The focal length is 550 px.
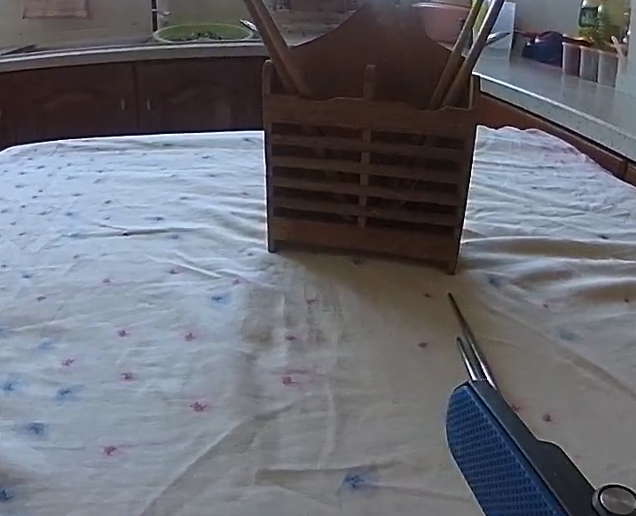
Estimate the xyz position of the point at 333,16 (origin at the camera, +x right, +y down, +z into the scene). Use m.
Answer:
(0.071, -0.787, 1.682)

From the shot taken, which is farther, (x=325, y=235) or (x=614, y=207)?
(x=614, y=207)

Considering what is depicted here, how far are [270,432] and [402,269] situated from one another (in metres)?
0.180

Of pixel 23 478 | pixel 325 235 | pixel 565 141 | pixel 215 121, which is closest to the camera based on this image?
pixel 23 478

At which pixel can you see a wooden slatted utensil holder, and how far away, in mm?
(368, 170), 363 mm

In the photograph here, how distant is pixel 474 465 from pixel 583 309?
283 millimetres

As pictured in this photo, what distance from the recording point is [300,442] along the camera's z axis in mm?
231

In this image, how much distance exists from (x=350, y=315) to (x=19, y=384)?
191 millimetres

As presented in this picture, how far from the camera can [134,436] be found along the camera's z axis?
22.3 cm

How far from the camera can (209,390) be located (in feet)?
0.843

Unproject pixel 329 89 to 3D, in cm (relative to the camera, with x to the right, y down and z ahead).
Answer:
(1.1, -12.6, 40.0)

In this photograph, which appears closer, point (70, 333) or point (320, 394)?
point (320, 394)

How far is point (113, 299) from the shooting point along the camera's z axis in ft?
1.057

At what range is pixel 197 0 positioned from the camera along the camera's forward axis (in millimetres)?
1701

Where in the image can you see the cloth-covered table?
[155, 356]

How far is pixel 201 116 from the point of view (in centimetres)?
138.9

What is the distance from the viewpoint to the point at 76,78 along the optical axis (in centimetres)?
126.9

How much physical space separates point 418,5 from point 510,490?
190.5 centimetres

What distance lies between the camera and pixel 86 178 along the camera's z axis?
521mm
